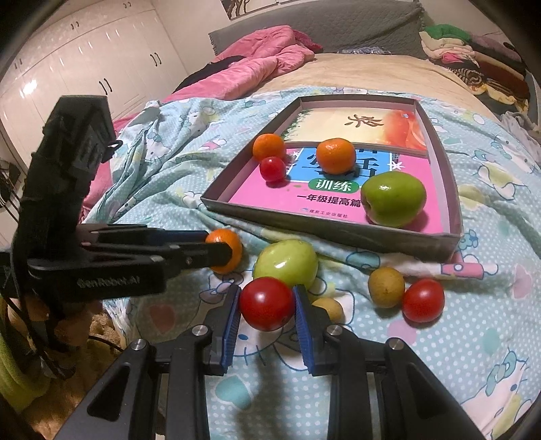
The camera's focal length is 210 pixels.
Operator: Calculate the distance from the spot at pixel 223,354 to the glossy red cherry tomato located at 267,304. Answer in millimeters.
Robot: About 37 mm apart.
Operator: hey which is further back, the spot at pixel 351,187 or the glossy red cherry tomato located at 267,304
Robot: That would be the spot at pixel 351,187.
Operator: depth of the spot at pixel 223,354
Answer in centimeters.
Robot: It's 6.7 cm away.
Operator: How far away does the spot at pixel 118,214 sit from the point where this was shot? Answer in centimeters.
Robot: 30.5 cm or so.
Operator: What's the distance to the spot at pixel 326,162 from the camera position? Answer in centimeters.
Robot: Roughly 18.8 cm.
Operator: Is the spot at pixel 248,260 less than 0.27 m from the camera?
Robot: Yes
